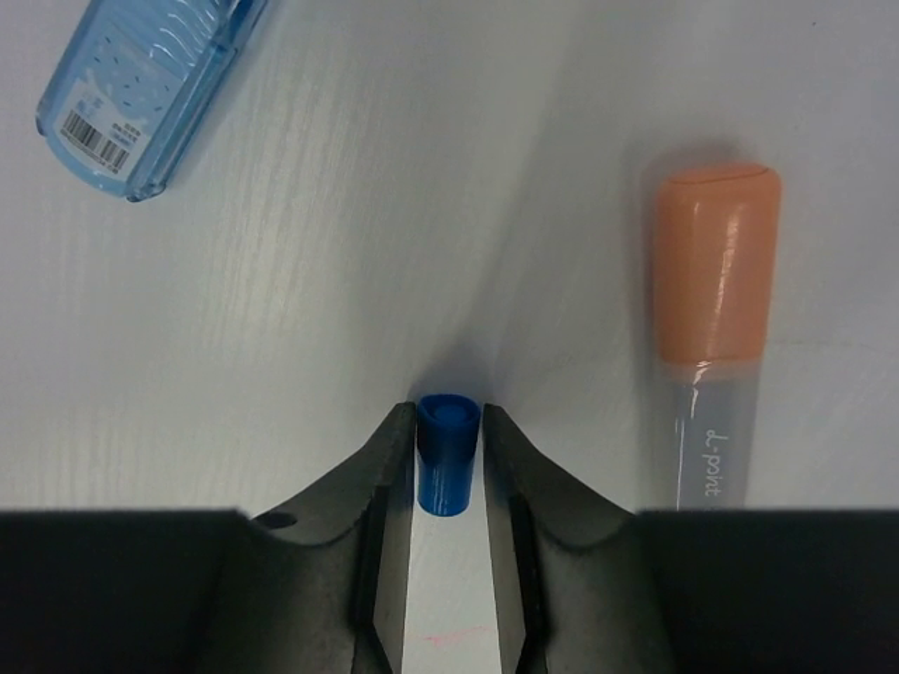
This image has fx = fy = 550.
How far is the fingertip position from the blue cap? Measure in millimeters. About 11 mm
